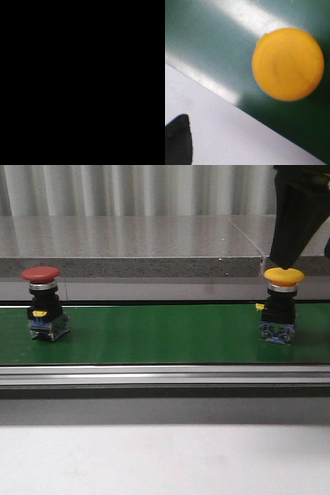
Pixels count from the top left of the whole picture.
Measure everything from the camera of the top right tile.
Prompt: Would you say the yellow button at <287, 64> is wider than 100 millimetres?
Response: no

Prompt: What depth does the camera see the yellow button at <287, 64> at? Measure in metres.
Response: 0.155

